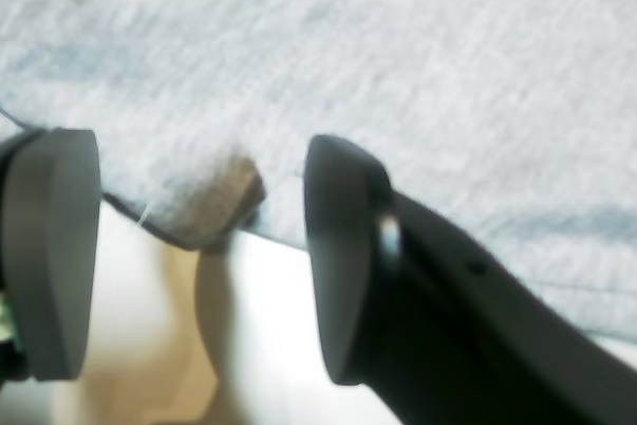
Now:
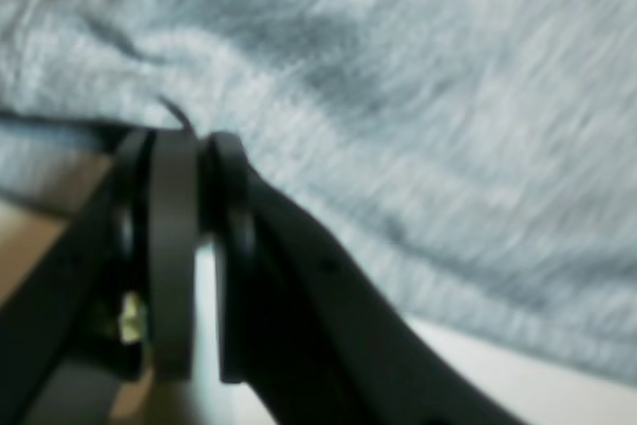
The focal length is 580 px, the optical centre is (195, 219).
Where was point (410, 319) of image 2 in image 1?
hidden
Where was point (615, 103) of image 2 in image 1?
[550, 77]
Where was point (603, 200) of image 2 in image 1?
[541, 165]
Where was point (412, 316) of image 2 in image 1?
hidden
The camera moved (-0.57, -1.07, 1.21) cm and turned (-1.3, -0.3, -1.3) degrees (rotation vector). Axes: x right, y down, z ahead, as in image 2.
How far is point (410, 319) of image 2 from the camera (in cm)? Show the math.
Same point in image 1: hidden, so can't triangulate
Depth by eye ≈ 13.7 cm
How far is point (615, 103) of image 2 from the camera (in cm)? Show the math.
Same point in image 1: (550, 77)
Lens distortion: small
Corrected for the turn = (550, 77) rotated by (1.3, 0.3, 1.3) degrees = (560, 71)
Disparity in x = 560 - 615 = -55 px
Pixels from centre = 560 - 195 = 365 px
Depth = (focal length × move right - pixels from centre × move ahead) / disparity = (580 × (-0.57) - 365 × 1.21) / (-55) = (-330.6 - 441.65) / (-55) = -772.25 / (-55) = 14.0 cm
